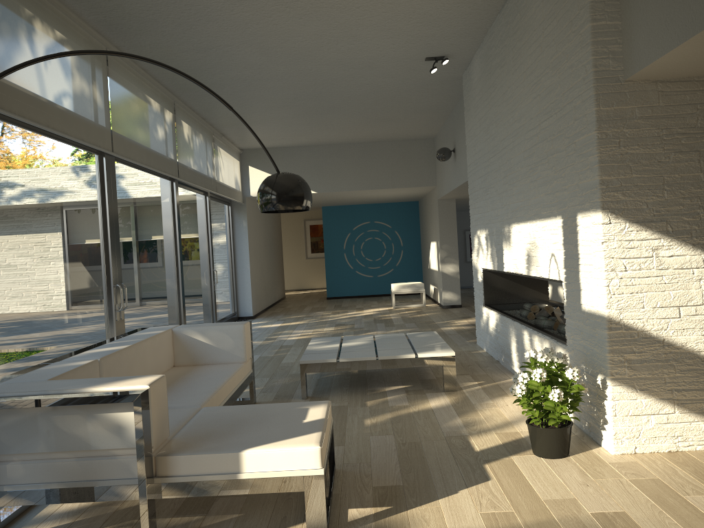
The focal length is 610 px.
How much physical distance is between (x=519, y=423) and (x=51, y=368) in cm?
272

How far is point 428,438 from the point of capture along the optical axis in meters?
3.64

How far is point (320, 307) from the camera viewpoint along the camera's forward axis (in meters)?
12.5

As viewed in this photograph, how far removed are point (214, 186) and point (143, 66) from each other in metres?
2.99

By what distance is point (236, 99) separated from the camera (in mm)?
7389

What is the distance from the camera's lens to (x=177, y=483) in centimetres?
246

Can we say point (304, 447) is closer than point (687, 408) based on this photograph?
Yes

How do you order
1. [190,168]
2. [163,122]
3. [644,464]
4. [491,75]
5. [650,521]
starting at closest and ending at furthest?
[650,521] < [644,464] < [491,75] < [163,122] < [190,168]

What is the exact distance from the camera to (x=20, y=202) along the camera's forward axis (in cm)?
386

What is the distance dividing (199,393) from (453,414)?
170 cm

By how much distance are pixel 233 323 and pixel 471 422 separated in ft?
6.11

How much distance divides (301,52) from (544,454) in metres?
4.22

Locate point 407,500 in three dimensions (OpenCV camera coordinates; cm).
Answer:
(25, 111, 277)

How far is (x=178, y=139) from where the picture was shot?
23.5ft

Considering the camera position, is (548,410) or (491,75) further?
(491,75)

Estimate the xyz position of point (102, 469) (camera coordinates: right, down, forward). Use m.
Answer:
(-1.01, 0.87, 2.48)

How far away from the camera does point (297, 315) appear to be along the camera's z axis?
36.8 ft

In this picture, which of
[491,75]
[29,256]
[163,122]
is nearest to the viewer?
[29,256]

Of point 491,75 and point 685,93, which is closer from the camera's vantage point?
point 685,93

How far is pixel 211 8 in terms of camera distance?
465 cm

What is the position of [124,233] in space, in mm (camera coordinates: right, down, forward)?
(-2065, -206, 5525)

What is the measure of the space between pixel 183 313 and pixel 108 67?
2923mm

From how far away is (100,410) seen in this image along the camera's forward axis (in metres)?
2.46
